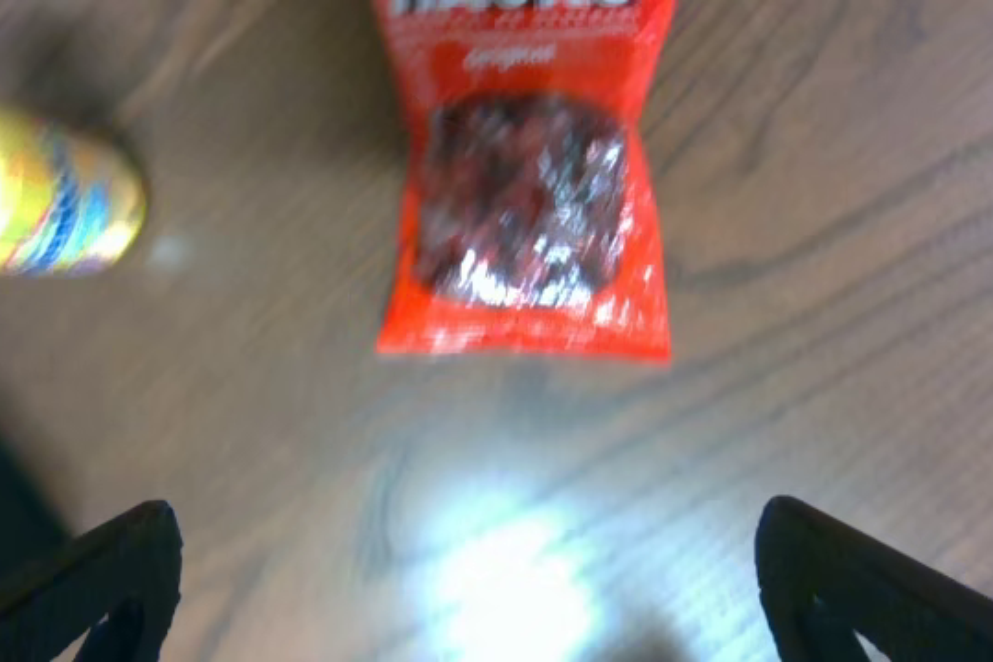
Prompt: If a robot mixed up left and right and fetched what it thought was the right one of the yellow bottle near (10, 199) and the packet near (528, 274) in this image, which would it bring, the packet near (528, 274) or the yellow bottle near (10, 199)?
A. the yellow bottle
B. the packet
Response: A. the yellow bottle

Prompt: To push the yellow bottle near (10, 199) toward the packet near (528, 274), which side of the yellow bottle near (10, 199) does my hand go on, left or right, from the camera's view?
A. right
B. left
Response: B. left

